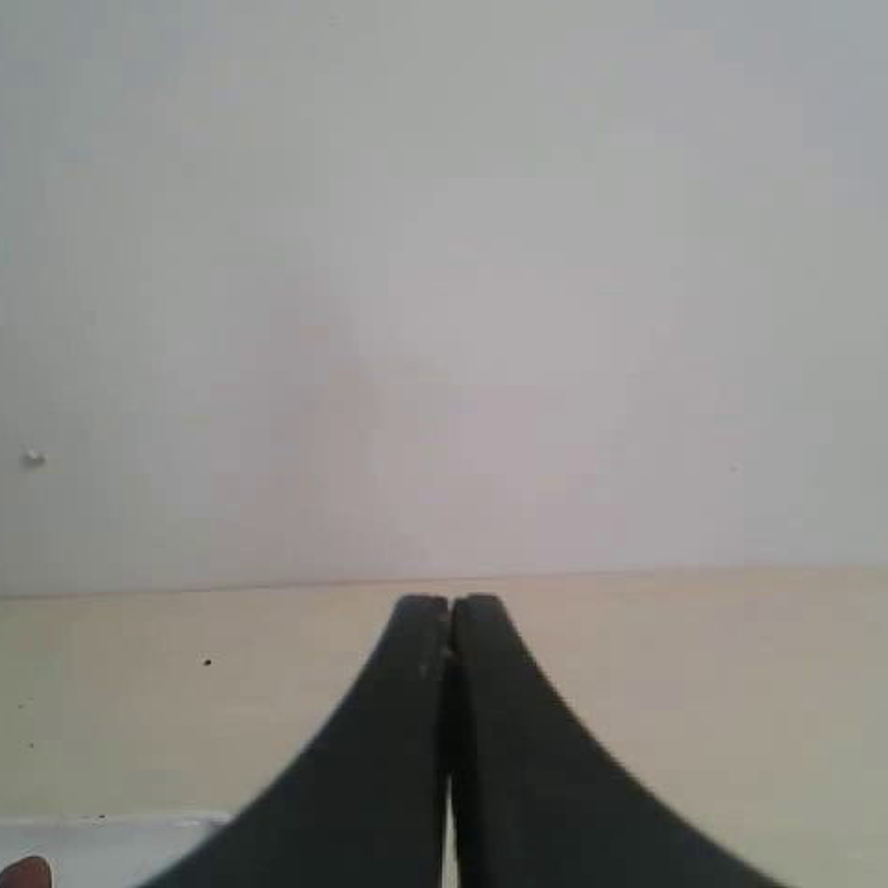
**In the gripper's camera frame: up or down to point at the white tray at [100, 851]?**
Down.

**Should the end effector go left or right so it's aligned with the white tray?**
Left.

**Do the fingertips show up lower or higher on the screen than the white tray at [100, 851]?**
Higher.

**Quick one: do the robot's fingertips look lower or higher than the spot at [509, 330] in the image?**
Lower.

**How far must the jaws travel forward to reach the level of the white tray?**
Approx. 257 mm.

